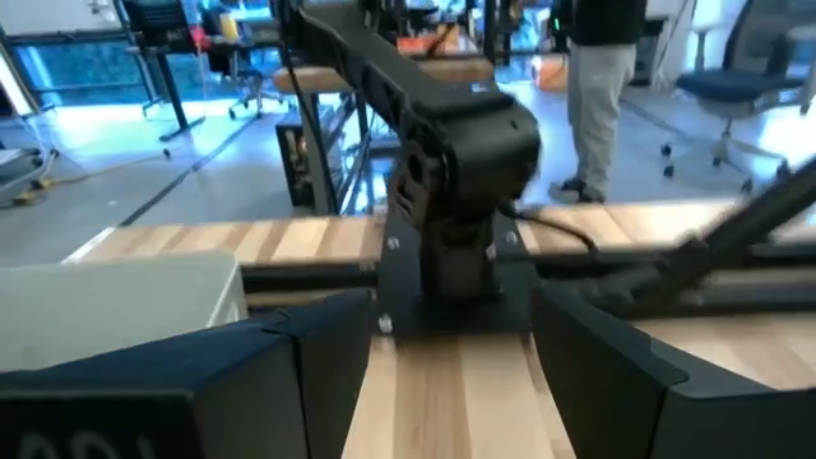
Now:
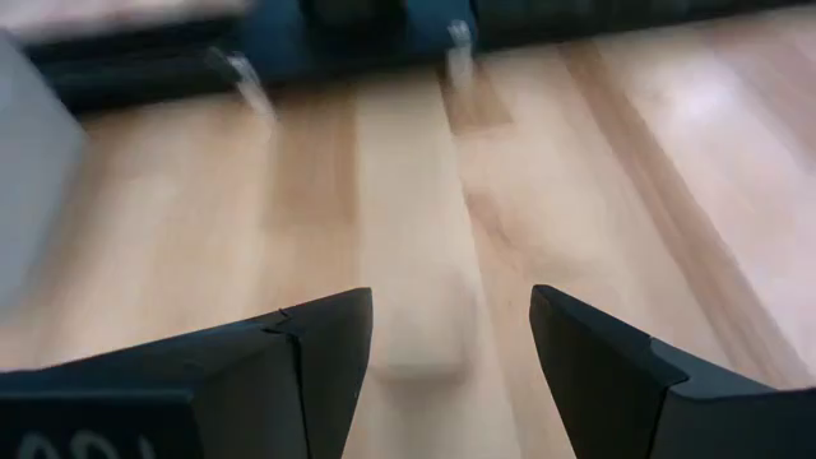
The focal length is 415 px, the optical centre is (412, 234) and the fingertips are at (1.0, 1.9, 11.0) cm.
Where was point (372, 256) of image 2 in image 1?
out of view
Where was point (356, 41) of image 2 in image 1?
[464, 312]
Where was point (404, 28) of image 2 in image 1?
[497, 303]
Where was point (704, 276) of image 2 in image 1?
out of view
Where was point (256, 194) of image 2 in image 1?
[392, 430]
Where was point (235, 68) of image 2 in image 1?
[378, 324]
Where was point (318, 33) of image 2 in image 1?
[436, 305]
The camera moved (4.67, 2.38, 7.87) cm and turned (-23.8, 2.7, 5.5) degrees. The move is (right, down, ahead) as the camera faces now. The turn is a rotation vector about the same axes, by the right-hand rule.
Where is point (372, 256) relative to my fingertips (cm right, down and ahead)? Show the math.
Match in image 1: out of view, so can't triangulate
Estimated depth ≈ 14.5 cm
Right of the camera = (x - centre x) × depth / focal length = (372 - 412) × 14.5 / 415 = -1.4 cm
Down from the camera = (y - centre y) × depth / focal length = (256 - 234) × 14.5 / 415 = 0.8 cm
From the fingertips = (right, down, depth) - fingertips = (-1.4, 0.8, 14.5) - (1.0, 1.9, 11.0) = (-2.4, -1.1, 3.5) cm
If I closed now, would that point be between the fingertips? no
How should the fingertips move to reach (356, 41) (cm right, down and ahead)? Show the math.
Match in image 1: (464, 312)
Lens distortion: small
With the camera's turn undone = (464, 312) rotated by (23.8, -2.7, -5.5) degrees = (443, 133)
Disparity in y = 133 - 41 = 92 px
Pixels from centre = 133 - 234 = -101 px
Depth = (focal length × move down - pixels from centre × move ahead) / disparity = (415 × 2.38 - (-101) × 7.87) / 92 = (987.7 - (-794.87)) / 92 = 1782.57 / 92 = 19.4 cm
Right of the camera = (x - centre x) × depth / focal length = (356 - 412) × 19.4 / 415 = -2.6 cm
Down from the camera = (y - centre y) × depth / focal length = (41 - 234) × 19.4 / 415 = -9.0 cm
From the fingertips = (right, down, depth) - fingertips = (-2.6, -9.0, 19.4) - (1.0, 1.9, 11.0) = (-3.6, -10.9, 8.4) cm
If I closed now, would that point be between the fingertips? no
